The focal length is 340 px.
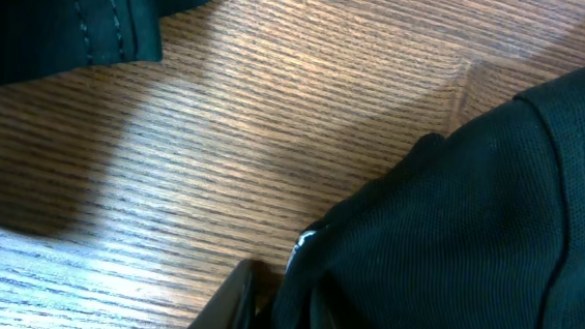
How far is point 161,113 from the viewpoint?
3.63 inches

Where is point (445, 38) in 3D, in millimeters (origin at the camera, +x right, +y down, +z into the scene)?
(47, -39, 104)

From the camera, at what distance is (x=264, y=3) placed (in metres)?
0.094

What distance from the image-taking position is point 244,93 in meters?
0.095

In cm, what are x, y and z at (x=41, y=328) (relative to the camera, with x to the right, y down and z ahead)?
(-7.0, 4.6, 9.2)

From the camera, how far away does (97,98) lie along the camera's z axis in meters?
0.089

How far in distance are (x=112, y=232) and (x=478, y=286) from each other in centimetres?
10.7

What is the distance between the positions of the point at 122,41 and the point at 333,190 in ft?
0.222

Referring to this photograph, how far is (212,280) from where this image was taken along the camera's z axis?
99 mm

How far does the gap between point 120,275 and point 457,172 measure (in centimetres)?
10.1

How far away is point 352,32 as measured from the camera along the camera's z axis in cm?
9.9

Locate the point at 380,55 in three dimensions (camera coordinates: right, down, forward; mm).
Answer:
(26, -33, 101)

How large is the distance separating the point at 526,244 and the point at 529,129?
0.034m

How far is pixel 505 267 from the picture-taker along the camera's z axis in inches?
3.93

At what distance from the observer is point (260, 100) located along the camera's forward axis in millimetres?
96

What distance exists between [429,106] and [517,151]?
2.8 centimetres

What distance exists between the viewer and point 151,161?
0.305 feet

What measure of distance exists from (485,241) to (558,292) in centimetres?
3.0
